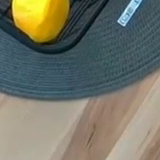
Looking through the camera, the surface at (120, 129) is about 327 millimetres away.
The lemon at (40, 6) lies at roughly 288 millimetres from the camera.
As far as I can tell, the surface at (5, 117) is 320 millimetres from the camera.
Measured from the camera, the surface at (158, 144) is 328 millimetres away.
The scene depth at the surface at (22, 63) is 325 millimetres.
The picture puts the surface at (116, 25) at a depth of 337 millimetres.
The distance between the lens and the surface at (52, 109) is 324 millimetres.
